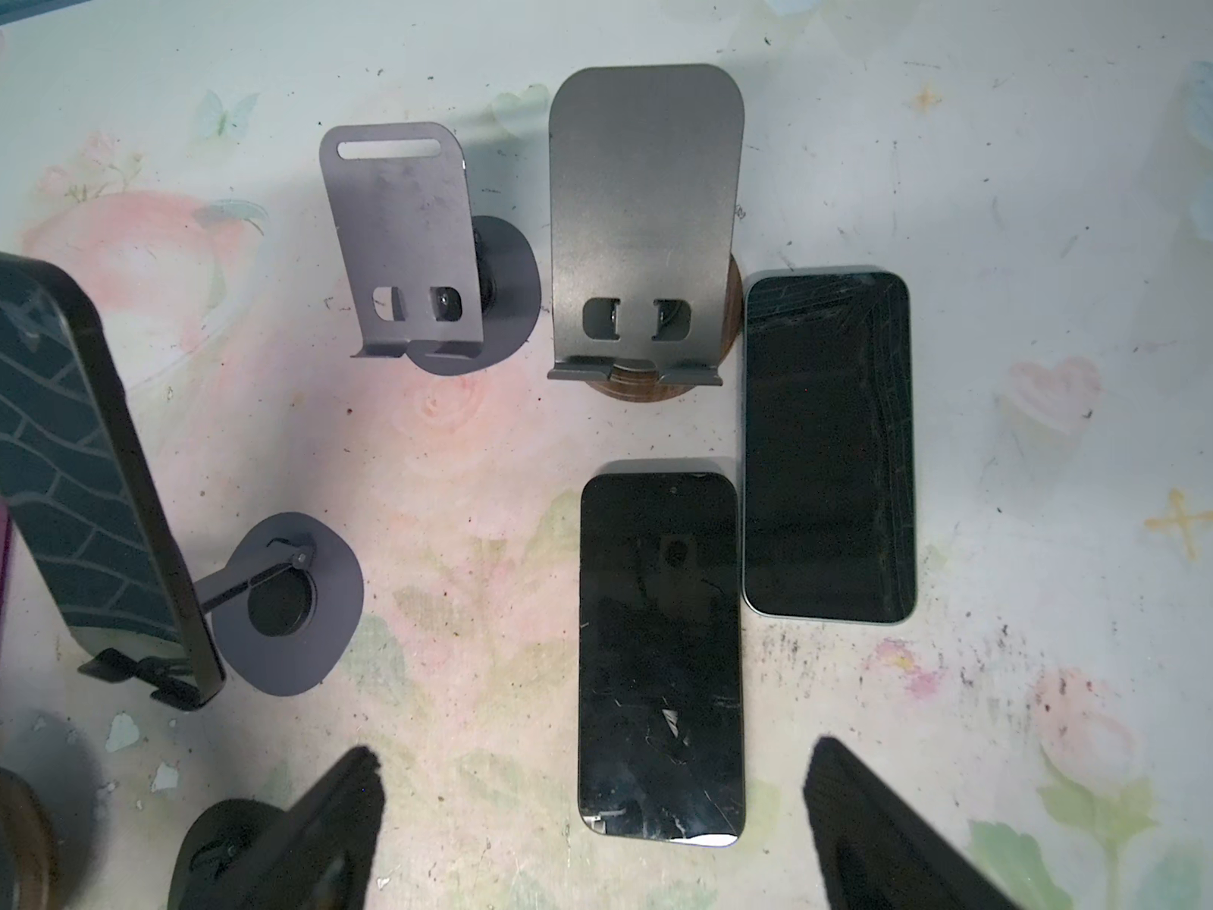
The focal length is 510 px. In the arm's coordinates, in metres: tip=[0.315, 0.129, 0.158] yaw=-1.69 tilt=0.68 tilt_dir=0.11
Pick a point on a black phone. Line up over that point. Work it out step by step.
Black phone: at (662, 756)
Where the gripper would land: (639, 657)
Error right in the image ≈ 0.009 m
Error up in the image ≈ -0.038 m
Image right, in the arm's axes = (cos(yaw), sin(yaw)) = (cos(-1.69), sin(-1.69)) = (-0.119, -0.993)
Image up, in the arm's axes = (-sin(yaw), cos(yaw)) = (0.993, -0.119)
Move = error right * image right + error up * image up = 0.009 * (-0.119, -0.993) + (-0.038) * (0.993, -0.119) = (-0.039, -0.004) m
Target = tip + move = (0.315, 0.129) + (-0.039, -0.004) = (0.276, 0.125) m
Length of the move = sqrt((-0.039)^2 + (-0.004)^2) = 0.039 m
Lined up to begin with (within 0.02 m)? 0.039 >= 0.02, so no
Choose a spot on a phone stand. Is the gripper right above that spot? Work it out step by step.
Phone stand: at (647, 127)
Where the gripper would land: (639, 657)
Error right in the image ≈ 0.015 m
Error up in the image ≈ 0.177 m
Image right, in the arm's axes = (cos(yaw), sin(yaw)) = (cos(-1.69), sin(-1.69)) = (-0.119, -0.993)
Image up, in the arm's axes = (-sin(yaw), cos(yaw)) = (0.993, -0.119)
Move = error right * image right + error up * image up = 0.015 * (-0.119, -0.993) + 0.177 * (0.993, -0.119) = (0.174, -0.036) m
Target = tip + move = (0.315, 0.129) + (0.174, -0.036) = (0.489, 0.093) m
Length of the move = sqrt(0.174^2 + (-0.036)^2) = 0.178 m
Lined up (within 0.02 m)? 0.178 >= 0.02, so no
